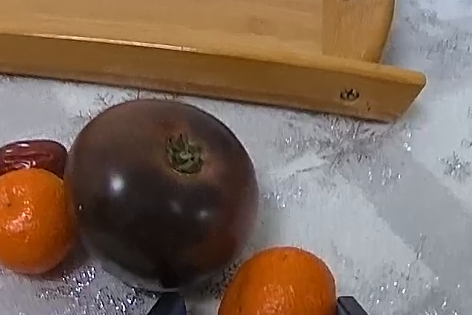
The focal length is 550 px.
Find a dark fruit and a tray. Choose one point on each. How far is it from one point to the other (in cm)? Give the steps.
Dark fruit: pixel (162, 194), depth ~ 15.8 cm
Tray: pixel (98, 50), depth ~ 23.7 cm
Gap in the image plane ~ 7.6 cm
Depth gap = 23.7 - 15.8 = 7.9 cm
Total distance = sqrt(gap in the image plane**2 + depth gap**2) = sqrt(7.6**2 + 7.9**2) = 11.0 cm
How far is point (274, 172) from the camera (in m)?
0.224
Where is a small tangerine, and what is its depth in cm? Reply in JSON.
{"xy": [277, 310], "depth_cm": 14.7}
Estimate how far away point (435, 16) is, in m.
0.361
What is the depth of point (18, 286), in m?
0.179
